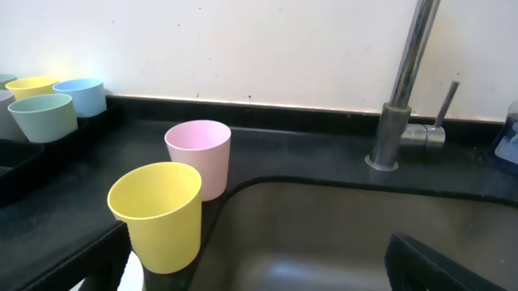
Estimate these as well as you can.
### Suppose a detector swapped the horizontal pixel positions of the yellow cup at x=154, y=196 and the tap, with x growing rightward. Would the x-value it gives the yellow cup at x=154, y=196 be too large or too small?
too large

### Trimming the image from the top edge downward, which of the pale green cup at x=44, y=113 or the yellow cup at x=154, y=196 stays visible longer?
the yellow cup

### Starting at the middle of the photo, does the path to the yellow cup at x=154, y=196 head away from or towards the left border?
towards

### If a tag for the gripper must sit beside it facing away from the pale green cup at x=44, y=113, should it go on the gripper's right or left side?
right

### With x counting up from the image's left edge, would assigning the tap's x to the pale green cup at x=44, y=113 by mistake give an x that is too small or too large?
too large

